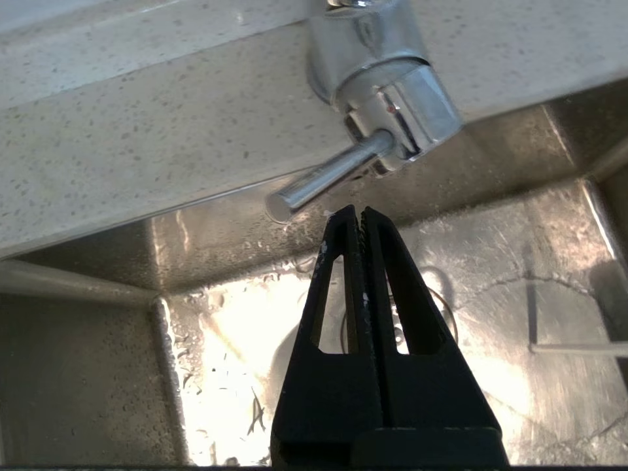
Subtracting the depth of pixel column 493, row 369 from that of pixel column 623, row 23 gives -169 mm.
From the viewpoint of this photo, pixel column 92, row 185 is 263 mm away.
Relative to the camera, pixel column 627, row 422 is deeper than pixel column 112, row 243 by 109 mm.
